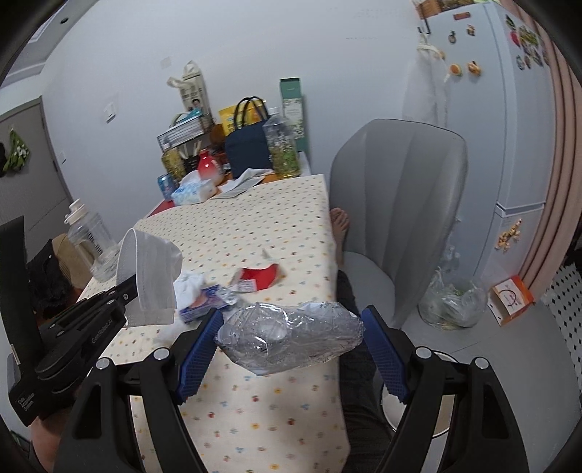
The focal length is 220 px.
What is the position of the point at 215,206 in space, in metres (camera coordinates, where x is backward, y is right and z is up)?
(-0.628, -0.221, 0.128)

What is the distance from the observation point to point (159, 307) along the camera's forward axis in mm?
178

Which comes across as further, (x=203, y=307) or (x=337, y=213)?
(x=337, y=213)

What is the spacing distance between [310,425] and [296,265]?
240mm

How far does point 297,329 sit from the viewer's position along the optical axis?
9.5 cm

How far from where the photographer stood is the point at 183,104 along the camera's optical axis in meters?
0.81

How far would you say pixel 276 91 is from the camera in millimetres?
850

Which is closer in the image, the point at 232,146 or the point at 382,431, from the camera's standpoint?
the point at 382,431

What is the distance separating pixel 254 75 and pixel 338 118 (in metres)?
0.45

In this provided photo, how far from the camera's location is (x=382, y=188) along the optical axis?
2.009 feet

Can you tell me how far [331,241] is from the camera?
0.42 metres

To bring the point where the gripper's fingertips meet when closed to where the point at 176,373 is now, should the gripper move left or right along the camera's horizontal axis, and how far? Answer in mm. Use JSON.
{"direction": "left", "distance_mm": 42}

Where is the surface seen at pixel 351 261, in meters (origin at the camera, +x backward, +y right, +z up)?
(-0.756, 0.209, -0.041)

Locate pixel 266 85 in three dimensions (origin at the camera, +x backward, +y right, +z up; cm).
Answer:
(-83.0, -11.3, 75.9)

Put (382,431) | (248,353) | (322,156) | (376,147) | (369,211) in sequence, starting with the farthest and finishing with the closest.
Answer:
(322,156)
(369,211)
(376,147)
(382,431)
(248,353)

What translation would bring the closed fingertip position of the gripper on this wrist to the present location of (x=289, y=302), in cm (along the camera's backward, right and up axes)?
(-17.1, -0.3, -3.5)

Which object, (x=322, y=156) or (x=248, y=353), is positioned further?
(x=322, y=156)

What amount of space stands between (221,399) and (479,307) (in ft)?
3.24

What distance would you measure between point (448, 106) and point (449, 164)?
0.65m

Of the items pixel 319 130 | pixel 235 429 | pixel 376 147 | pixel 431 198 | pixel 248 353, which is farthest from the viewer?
pixel 319 130

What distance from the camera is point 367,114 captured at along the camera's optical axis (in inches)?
35.24

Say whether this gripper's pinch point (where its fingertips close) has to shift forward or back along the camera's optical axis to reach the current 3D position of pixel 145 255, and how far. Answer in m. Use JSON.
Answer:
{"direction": "forward", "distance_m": 0.036}

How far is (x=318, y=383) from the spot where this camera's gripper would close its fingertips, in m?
0.13

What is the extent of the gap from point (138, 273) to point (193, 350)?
0.12 metres

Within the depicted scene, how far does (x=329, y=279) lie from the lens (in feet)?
1.08

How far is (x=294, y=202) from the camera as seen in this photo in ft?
1.77

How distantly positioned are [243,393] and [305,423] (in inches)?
3.03
